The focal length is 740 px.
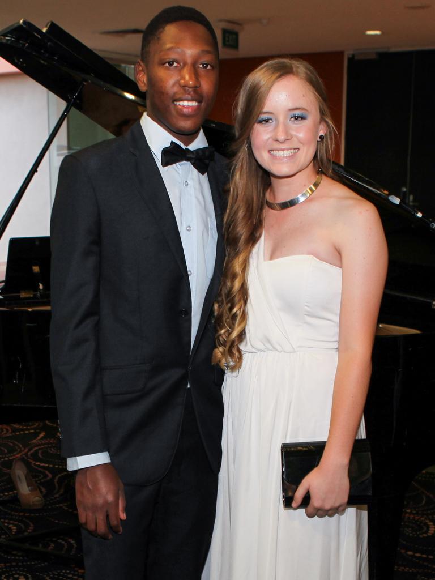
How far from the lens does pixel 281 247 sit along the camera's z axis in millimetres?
1861

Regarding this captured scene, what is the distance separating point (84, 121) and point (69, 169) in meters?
8.99

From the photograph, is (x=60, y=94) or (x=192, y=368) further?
(x=60, y=94)

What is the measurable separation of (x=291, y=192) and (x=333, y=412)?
1.87 ft

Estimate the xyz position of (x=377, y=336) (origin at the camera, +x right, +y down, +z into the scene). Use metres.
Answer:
(0.51, 0.15, 2.35)

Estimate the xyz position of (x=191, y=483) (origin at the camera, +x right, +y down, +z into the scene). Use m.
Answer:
(-0.07, 0.49, 1.87)

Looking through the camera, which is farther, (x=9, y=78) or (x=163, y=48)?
(x=9, y=78)

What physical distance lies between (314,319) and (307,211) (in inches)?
10.6

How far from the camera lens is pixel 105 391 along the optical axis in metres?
1.74

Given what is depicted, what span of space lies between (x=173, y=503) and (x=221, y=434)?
0.21m

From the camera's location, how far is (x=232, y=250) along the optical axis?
74.6 inches

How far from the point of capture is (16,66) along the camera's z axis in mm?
2602

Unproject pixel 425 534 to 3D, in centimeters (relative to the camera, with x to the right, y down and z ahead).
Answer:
(93, 109, 333)

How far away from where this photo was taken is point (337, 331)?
1.83 metres

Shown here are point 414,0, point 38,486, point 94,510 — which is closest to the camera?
point 94,510

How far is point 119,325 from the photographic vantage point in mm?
1725

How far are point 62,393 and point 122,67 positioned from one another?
9.55 m

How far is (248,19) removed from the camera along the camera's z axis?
7.44m

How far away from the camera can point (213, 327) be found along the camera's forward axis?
1.87 m

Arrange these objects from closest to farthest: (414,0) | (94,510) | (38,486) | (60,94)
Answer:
(94,510) < (60,94) < (38,486) < (414,0)

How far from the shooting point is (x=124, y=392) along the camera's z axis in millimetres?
1749

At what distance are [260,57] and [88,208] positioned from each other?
904 cm

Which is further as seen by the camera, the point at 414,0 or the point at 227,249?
the point at 414,0
